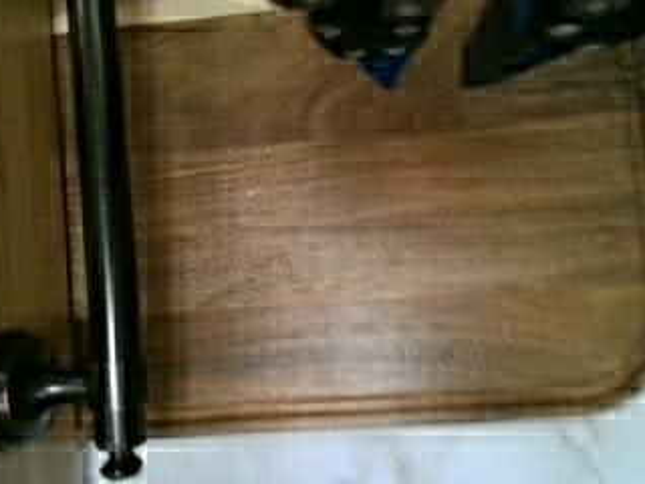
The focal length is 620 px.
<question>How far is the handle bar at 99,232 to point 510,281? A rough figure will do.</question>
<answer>20 cm</answer>
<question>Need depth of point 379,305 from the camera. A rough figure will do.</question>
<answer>32 cm</answer>
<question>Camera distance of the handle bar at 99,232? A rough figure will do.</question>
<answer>27 cm</answer>
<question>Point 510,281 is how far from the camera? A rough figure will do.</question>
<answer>32 cm</answer>
